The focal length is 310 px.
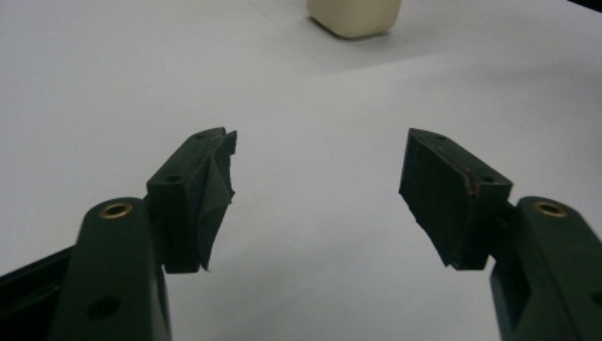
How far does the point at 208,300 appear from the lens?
0.131 metres

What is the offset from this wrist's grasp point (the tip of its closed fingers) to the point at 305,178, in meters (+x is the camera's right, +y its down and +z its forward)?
(-0.002, 0.009, 0.077)

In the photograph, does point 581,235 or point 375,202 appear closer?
point 581,235

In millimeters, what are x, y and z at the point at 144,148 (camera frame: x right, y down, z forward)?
(-96, -14, 187)

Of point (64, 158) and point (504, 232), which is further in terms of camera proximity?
point (64, 158)

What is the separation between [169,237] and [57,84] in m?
0.216

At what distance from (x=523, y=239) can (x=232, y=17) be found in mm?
341

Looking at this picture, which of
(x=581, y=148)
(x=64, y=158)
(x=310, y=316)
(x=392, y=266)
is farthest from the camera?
(x=581, y=148)

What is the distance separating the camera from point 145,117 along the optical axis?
0.676ft

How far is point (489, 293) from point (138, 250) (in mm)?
156

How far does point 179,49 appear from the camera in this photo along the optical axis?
10.74 inches

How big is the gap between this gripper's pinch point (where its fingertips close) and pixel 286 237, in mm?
63

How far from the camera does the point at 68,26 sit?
27.8 centimetres

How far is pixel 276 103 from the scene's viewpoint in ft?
0.763

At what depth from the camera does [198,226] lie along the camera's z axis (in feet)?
0.272

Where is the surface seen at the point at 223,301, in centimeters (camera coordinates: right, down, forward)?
(-3.3, 5.6, 13.2)

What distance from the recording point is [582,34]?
0.408 metres

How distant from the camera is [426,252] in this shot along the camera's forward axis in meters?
0.159

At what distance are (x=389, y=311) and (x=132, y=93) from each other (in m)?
0.219

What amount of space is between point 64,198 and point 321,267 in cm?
13.6

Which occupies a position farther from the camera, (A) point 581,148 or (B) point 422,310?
(A) point 581,148

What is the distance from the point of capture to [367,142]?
0.212 m

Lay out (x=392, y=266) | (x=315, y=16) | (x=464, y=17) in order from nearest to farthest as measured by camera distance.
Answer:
(x=392, y=266) → (x=315, y=16) → (x=464, y=17)

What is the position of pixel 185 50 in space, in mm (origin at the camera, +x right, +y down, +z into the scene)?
(-103, -106, 271)

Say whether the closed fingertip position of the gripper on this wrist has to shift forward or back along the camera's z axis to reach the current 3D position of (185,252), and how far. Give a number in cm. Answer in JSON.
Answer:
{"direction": "back", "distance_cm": 2.7}

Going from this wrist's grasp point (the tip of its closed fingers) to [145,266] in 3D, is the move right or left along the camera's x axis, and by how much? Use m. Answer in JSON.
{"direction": "left", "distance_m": 0.035}

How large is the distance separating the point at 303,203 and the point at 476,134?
154 millimetres
